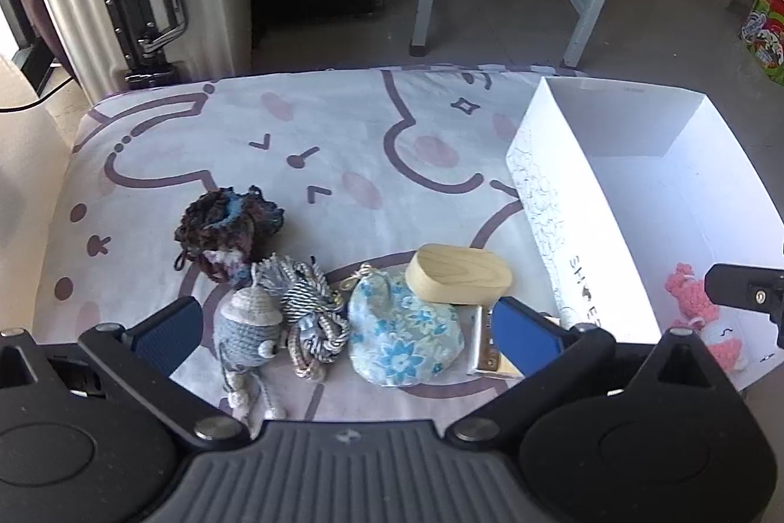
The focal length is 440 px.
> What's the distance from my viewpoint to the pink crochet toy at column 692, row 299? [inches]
Maybe 12.7 inches.
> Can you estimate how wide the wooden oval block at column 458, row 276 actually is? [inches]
Around 1.9 inches, I'd say.
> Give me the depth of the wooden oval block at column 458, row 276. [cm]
It's 33.2 centimetres away.
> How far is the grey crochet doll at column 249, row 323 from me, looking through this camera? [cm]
I'd say 29.1 centimetres.
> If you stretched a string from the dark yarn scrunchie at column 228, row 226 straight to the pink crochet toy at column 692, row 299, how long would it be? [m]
The distance is about 0.437 metres.
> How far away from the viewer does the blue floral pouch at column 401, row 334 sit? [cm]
Maybe 31.0 centimetres.
